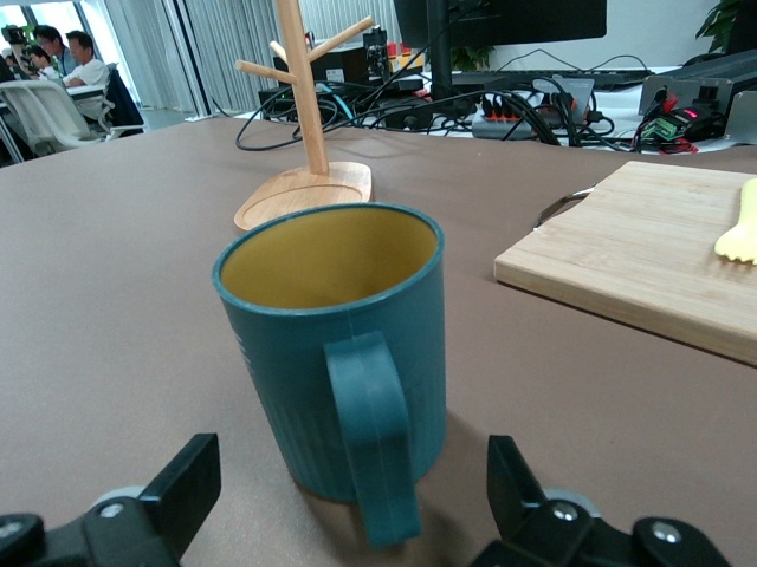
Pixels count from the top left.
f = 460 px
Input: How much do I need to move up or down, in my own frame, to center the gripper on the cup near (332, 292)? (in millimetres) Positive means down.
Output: -56
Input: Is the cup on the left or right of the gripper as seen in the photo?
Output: left
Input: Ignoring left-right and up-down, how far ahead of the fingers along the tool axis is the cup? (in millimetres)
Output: 54
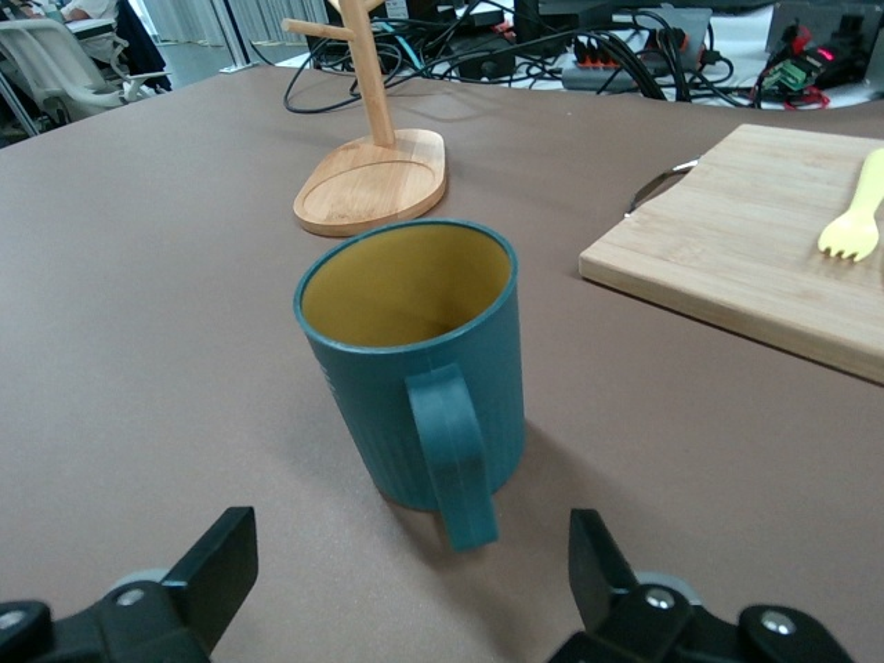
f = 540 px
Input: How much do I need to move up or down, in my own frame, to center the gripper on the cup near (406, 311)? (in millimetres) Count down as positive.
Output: -67
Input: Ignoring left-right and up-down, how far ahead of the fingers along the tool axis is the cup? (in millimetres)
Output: 89
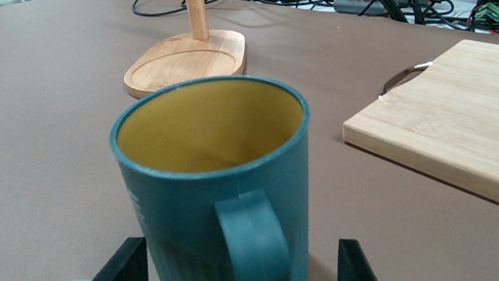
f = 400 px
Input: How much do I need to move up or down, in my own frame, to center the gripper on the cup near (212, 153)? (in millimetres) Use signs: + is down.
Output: -39
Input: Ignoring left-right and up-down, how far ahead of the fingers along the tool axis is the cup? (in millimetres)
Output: 47
